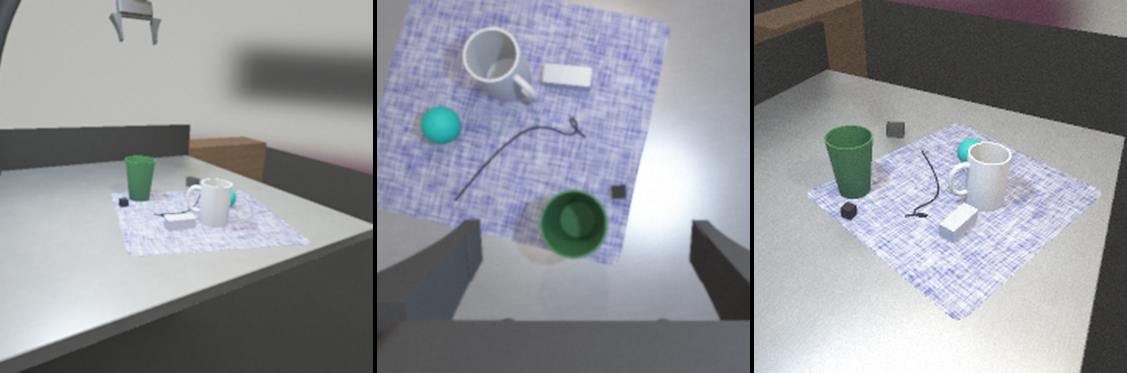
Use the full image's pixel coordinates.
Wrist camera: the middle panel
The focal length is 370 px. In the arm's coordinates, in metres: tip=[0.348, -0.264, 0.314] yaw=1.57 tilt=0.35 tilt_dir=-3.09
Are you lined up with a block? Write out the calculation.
Block: pixel (618, 191)
Where the gripper would land: (590, 211)
Gap right in the picture ≈ 0.040 m
Gap up in the picture ≈ 0.030 m
Picture right, in the arm's axes = (cos(yaw), sin(yaw)) = (cos(1.57), sin(1.57)) = (0.001, 1.000)
Picture up, in the arm's axes = (-sin(yaw), cos(yaw)) = (-1.000, 0.001)
Move = gap right · picture right + gap up · picture up = 0.040 · (0.001, 1.000) + 0.030 · (-1.000, 0.001) = (-0.030, 0.040) m
Target = tip + move = (0.348, -0.264) + (-0.030, 0.040) = (0.318, -0.224) m
Distance to move = √((-0.030)² + 0.040²) = 0.050 m
Lined up (within 0.02 m)? 0.050 ≥ 0.02, so no
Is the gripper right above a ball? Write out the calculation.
Ball: pixel (440, 124)
Where the gripper would land: (590, 211)
Gap right in the picture ≈ -0.213 m
Gap up in the picture ≈ 0.123 m
Picture right, in the arm's axes = (cos(yaw), sin(yaw)) = (cos(1.57), sin(1.57)) = (0.001, 1.000)
Picture up, in the arm's axes = (-sin(yaw), cos(yaw)) = (-1.000, 0.001)
Move = gap right · picture right + gap up · picture up = -0.213 · (0.001, 1.000) + 0.123 · (-1.000, 0.001) = (-0.123, -0.213) m
Target = tip + move = (0.348, -0.264) + (-0.123, -0.213) = (0.225, -0.477) m
Distance to move = √((-0.123)² + (-0.213)²) = 0.246 m
Lined up (within 0.02 m)? 0.246 ≥ 0.02, so no
